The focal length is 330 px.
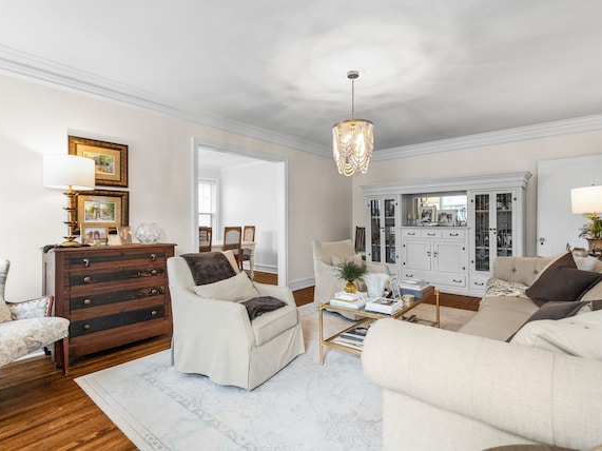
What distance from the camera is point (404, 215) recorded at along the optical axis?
5.57 metres

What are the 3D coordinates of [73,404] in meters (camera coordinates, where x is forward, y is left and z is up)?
(2.16, 1.45, -1.14)

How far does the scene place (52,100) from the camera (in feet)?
9.88

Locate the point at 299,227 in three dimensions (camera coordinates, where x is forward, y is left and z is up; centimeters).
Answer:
(544, 1, -2)

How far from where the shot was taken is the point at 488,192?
468 centimetres

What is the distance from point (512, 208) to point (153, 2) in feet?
15.4

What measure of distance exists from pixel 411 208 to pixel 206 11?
4523 millimetres

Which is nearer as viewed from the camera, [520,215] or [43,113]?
[43,113]

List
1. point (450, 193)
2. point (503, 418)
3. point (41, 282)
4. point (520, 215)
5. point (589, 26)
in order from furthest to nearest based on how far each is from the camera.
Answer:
point (450, 193) → point (520, 215) → point (41, 282) → point (589, 26) → point (503, 418)

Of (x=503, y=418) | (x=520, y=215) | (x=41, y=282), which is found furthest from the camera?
(x=520, y=215)

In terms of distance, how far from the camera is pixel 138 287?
3.07 metres

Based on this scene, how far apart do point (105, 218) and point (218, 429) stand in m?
2.39

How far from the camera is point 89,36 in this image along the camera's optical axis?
2445 mm

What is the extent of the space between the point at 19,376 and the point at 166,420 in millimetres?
1439

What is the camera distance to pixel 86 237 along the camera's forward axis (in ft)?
10.3

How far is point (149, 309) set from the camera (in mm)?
3139

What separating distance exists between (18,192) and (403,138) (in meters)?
4.81

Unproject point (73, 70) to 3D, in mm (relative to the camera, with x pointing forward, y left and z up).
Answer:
(2967, 1993, 1366)

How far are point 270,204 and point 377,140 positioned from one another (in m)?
3.00

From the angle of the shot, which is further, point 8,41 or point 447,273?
point 447,273

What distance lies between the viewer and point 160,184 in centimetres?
374

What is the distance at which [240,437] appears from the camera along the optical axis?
177 centimetres

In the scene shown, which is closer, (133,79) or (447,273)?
(133,79)
